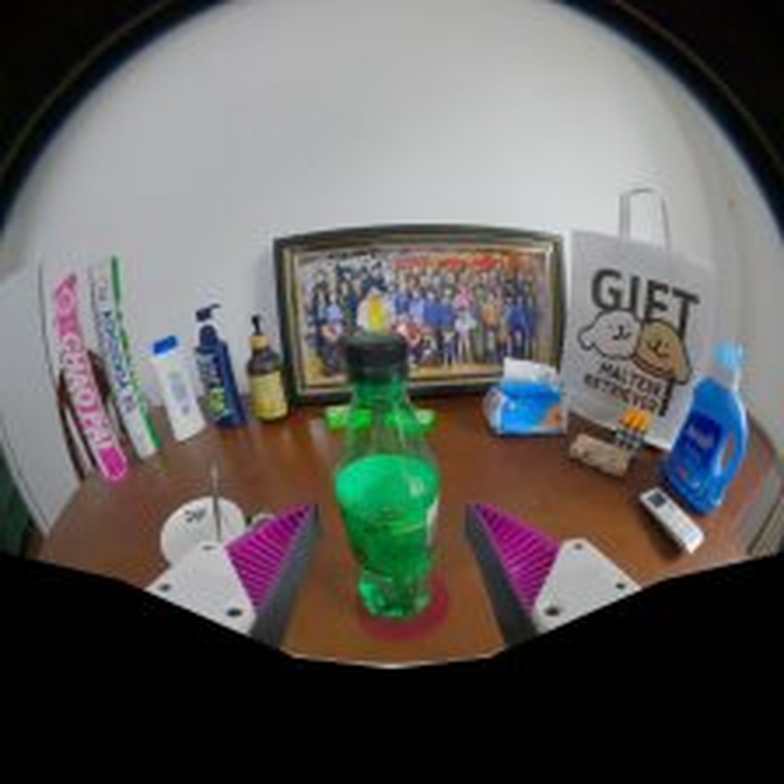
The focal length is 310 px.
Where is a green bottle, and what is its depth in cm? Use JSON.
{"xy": [386, 470], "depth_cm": 15.0}
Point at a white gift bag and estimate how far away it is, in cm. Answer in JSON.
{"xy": [642, 316], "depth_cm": 36.9}
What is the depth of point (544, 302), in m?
0.60
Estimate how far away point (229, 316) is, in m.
0.63
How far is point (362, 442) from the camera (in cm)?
15.1
